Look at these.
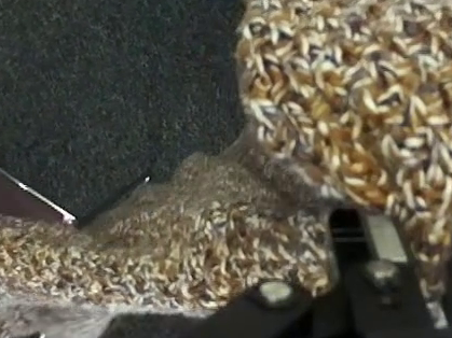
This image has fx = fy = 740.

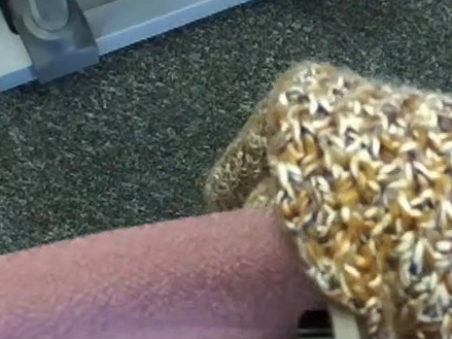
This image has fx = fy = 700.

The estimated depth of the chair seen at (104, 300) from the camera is 0.15 m.
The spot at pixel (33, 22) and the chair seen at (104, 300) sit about 0.69 m from each other.
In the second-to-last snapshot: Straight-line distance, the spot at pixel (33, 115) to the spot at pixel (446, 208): 1.29 m.
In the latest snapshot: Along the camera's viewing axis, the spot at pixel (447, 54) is 1.02 m out.
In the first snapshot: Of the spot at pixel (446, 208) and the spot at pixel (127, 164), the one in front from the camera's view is the spot at pixel (446, 208).
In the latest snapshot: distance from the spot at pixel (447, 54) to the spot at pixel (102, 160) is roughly 0.51 m
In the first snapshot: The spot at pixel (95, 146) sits 1.37 m from the camera.
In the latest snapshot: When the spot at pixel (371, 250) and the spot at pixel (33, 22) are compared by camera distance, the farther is the spot at pixel (33, 22).
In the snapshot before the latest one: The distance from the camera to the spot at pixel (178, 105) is 1.35 m.
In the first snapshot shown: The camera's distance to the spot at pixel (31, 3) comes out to 1.35 m.
